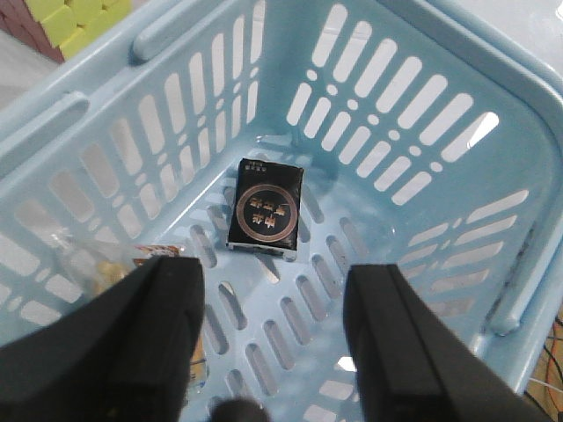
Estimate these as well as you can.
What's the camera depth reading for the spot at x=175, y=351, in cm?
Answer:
The photo places the spot at x=175, y=351 at a depth of 8.6 centimetres.
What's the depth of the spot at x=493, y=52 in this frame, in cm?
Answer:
Seen from the camera, the spot at x=493, y=52 lies at a depth of 23.7 centimetres.
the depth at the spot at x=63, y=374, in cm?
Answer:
From the lens, the spot at x=63, y=374 is about 6.7 centimetres away.
